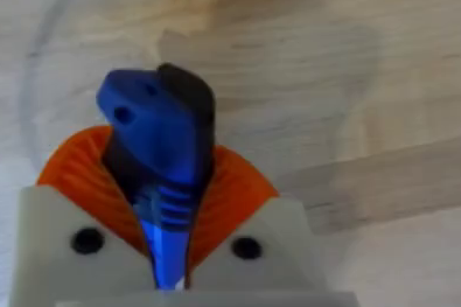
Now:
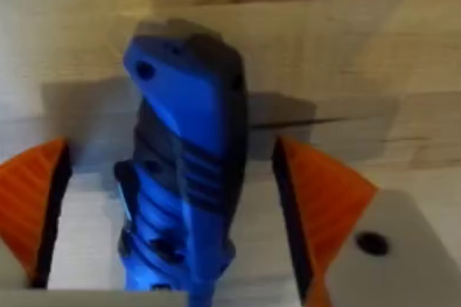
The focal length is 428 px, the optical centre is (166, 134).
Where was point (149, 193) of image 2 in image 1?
hidden
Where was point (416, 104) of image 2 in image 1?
[308, 177]
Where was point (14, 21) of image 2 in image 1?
[13, 161]
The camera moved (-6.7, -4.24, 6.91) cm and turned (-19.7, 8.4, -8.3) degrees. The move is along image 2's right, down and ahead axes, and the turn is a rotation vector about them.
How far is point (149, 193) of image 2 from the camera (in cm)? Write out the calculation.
Match in image 1: hidden, so can't triangulate
Depth by eye ~ 18.6 cm
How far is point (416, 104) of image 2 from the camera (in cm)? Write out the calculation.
Match in image 1: (308, 177)
Lens distortion: small
Corrected for the turn = (308, 177) rotated by (19.7, -8.4, 8.3) degrees = (246, 45)
Parallax in x = 246 - 416 = -170 px
Pixels from centre = 246 - 166 = 80 px
Depth = (focal length * move right - pixels from centre * move ahead) / parallax = (428 * (-6.7) - 80 * 6.91) / (-170) = (-2867.6 - 552.8) / (-170) = -3420.4 / (-170) = 20.1 cm
